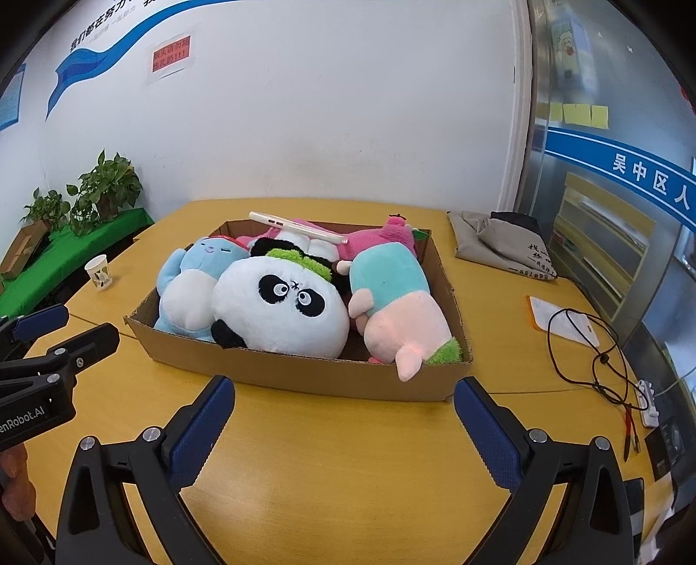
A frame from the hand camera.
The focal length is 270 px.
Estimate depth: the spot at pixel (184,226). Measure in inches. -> 29.6
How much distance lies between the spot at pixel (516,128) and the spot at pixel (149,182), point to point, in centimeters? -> 159.5
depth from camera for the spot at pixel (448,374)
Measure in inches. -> 10.4
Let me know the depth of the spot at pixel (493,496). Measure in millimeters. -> 197
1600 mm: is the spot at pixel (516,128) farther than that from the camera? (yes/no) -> No.
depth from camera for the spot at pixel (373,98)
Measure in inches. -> 27.9
